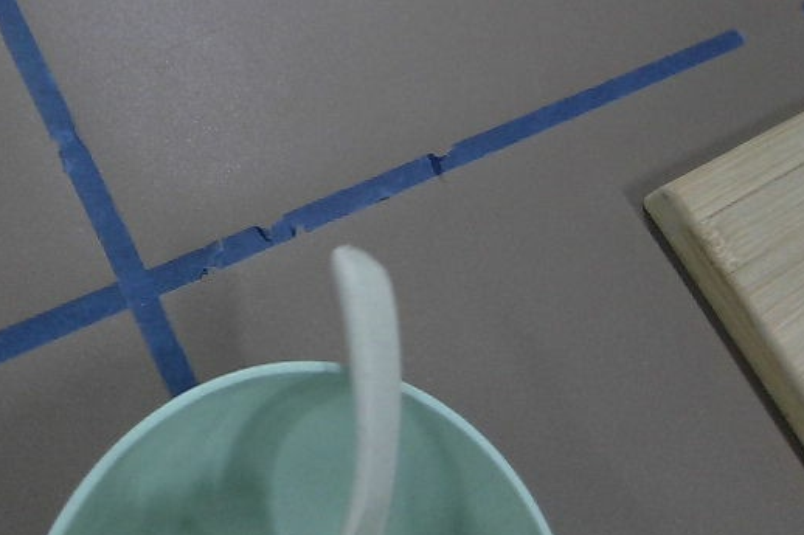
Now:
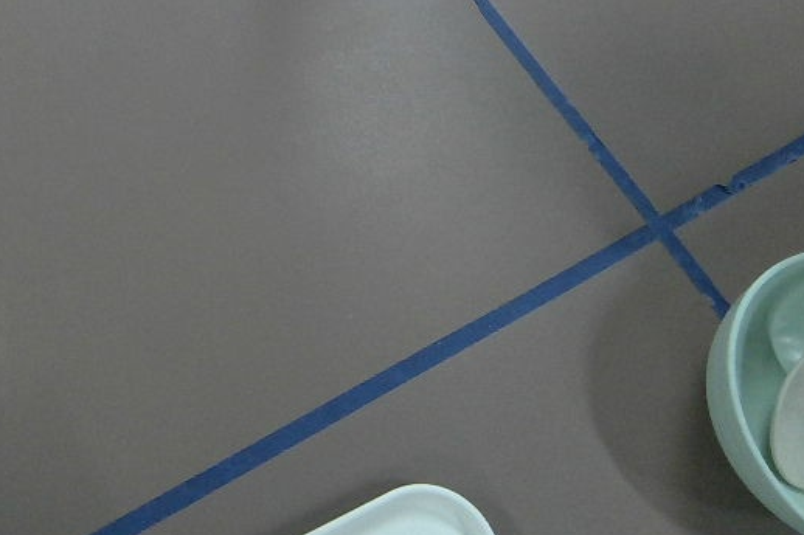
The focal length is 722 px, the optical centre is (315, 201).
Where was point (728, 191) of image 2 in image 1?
[269, 238]
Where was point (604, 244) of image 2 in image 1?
[32, 311]
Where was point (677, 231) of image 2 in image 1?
[165, 297]
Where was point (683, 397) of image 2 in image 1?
out of view
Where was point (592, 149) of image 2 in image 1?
[64, 155]
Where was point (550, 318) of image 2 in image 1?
out of view
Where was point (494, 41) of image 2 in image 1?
out of view
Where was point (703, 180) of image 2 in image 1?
[234, 218]
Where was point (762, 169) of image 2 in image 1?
[331, 208]
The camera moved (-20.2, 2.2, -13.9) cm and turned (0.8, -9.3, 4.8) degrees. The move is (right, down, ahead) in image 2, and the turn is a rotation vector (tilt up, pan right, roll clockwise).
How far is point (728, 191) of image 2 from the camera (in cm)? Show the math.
Match in image 1: (269, 238)
Lens distortion: small
With the camera's turn undone = (269, 238) rotated by (-0.8, 9.3, -4.8) degrees = (390, 247)
Disparity in x = 390 − 728 = -338 px
Pixels from centre = 390 − 315 = 75 px
Depth = (focal length × move right − pixels from centre × move ahead) / disparity = (722 × (-20.2) − 75 × (-13.9)) / (-338) = (-14584.4 − (-1042.5)) / (-338) = -13541.9 / (-338) = 40.1 cm
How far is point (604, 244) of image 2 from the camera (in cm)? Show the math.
Match in image 1: (32, 311)
Lens distortion: small
With the camera's turn undone = (32, 311) rotated by (-0.8, 9.3, -4.8) degrees = (169, 333)
Disparity in x = 169 − 604 = -435 px
Pixels from centre = 169 − 315 = -146 px
Depth = (focal length × move right − pixels from centre × move ahead) / disparity = (722 × (-20.2) − (-146) × (-13.9)) / (-435) = (-14584.4 − 2029.4) / (-435) = -16613.8 / (-435) = 38.2 cm
